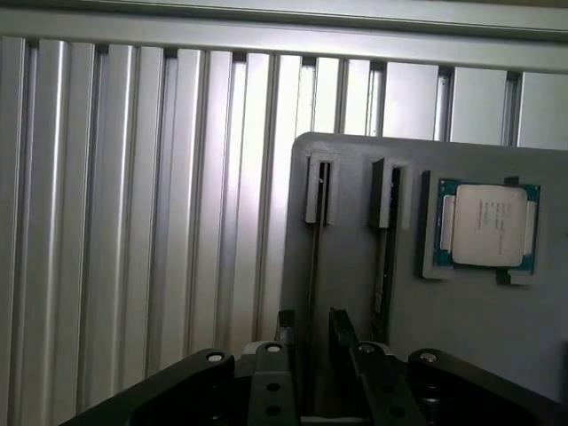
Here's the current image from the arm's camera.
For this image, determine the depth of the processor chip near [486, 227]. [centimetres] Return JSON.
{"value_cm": 18.1}

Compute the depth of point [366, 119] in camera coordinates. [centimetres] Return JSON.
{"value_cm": 20.3}

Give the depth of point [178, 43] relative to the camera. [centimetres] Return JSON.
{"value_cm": 20.1}

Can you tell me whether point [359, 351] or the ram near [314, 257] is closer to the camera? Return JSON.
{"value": "point [359, 351]"}

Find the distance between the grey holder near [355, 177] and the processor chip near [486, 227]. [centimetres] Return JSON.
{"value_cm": 7.3}

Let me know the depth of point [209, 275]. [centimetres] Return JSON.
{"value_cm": 20.4}

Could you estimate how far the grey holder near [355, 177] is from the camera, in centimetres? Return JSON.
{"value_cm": 19.4}

